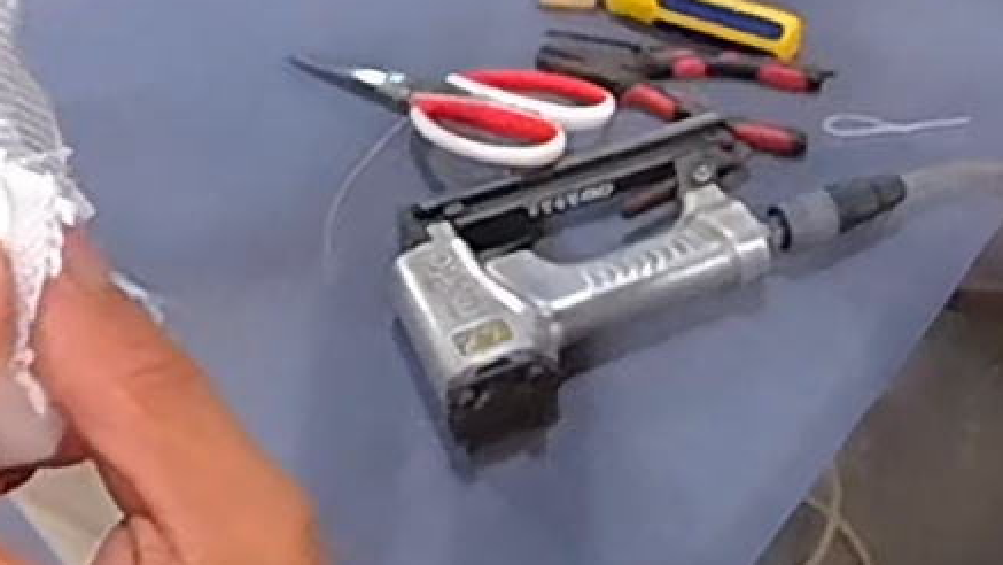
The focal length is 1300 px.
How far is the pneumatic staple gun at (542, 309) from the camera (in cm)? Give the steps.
Edge pixels: (422, 372), (903, 180)
Real size across the line of sight ≈ 25.5 cm
Size in pixels = √((903 - 422)² + (372 - 180)²) = 518 px
Distance from the camera = focal length · real size / size in pixels = 1300 · 25.5 / 518 = 64.0 cm
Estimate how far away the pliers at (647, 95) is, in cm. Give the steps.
Edge pixels: (545, 35), (819, 89)
Real size across the line of sight ≈ 15.6 cm
Size in pixels = √((819 - 545)² + (89 - 35)²) = 279 px
Distance from the camera = focal length · real size / size in pixels = 1300 · 15.6 / 279 = 72.7 cm
